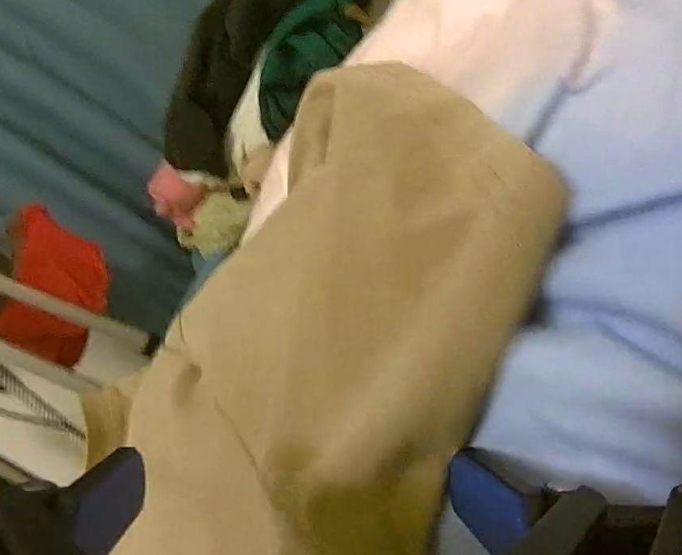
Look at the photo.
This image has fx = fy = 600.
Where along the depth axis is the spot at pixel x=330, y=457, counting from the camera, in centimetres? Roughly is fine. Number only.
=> 14
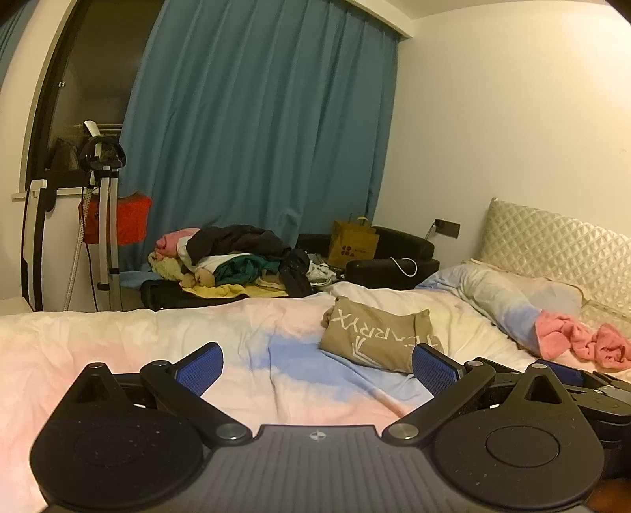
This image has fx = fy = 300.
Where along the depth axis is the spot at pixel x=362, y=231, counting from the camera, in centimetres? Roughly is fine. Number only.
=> 180
